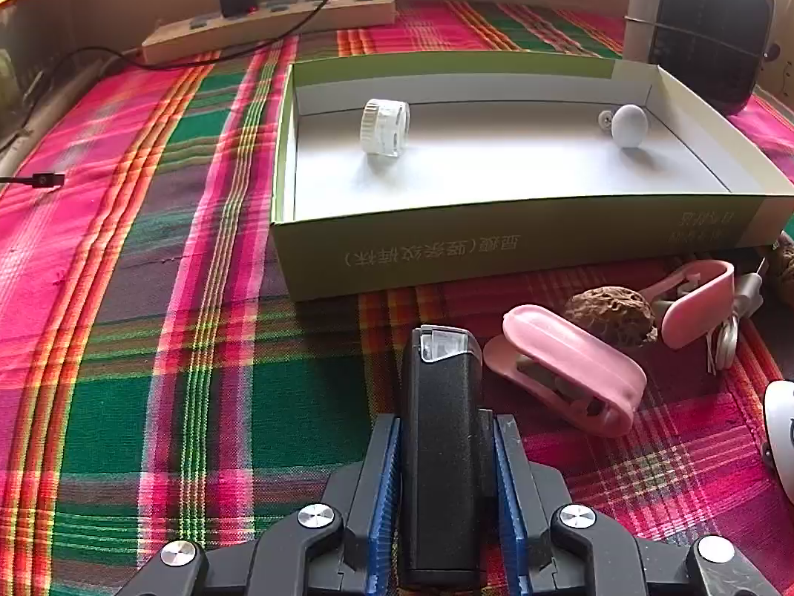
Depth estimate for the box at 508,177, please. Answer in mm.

208

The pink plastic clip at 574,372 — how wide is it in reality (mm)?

24

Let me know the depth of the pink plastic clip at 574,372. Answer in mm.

118

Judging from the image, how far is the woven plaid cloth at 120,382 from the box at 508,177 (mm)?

186

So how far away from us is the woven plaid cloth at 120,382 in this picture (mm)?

130

